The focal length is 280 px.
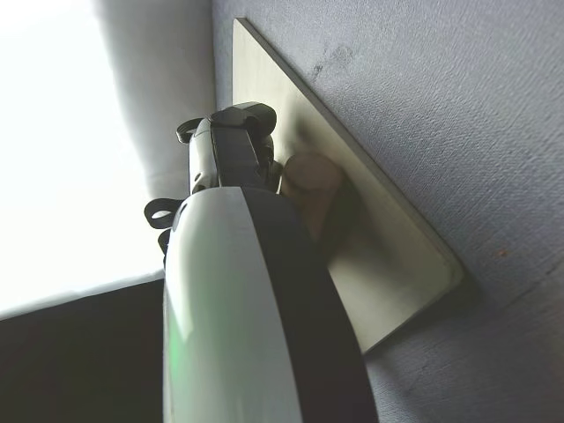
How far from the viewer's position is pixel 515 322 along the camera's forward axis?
0.082m

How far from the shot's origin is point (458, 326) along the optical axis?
0.333ft

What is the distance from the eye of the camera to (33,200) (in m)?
0.336

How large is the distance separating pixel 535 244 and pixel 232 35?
25.8cm

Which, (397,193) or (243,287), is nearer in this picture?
(243,287)

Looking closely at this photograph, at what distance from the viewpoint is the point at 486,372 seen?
0.096 metres

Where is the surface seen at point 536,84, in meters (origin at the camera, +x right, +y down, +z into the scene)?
(0.058, -0.036, 0.063)

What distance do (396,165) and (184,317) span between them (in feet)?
0.305

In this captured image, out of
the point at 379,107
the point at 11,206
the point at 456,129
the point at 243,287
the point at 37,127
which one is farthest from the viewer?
the point at 11,206

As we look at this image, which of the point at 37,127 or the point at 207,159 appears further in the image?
the point at 37,127

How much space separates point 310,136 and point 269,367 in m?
0.126

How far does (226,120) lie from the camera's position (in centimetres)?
12.1

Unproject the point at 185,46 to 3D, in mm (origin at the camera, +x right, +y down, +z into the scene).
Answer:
(-109, -191, 275)

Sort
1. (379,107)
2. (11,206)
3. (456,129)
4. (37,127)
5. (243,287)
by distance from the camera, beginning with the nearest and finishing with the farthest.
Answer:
(243,287)
(456,129)
(379,107)
(37,127)
(11,206)

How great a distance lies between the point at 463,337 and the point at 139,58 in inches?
13.68

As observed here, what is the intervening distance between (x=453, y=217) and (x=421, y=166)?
21 millimetres

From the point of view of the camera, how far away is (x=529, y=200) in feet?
0.233

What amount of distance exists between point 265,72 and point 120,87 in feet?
0.657

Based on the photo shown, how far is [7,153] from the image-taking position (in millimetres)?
287

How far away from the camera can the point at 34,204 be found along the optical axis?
34.0 cm

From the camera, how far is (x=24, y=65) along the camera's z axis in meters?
0.240

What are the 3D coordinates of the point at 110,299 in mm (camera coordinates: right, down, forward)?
(-346, 123, 518)

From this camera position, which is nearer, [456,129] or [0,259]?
[456,129]
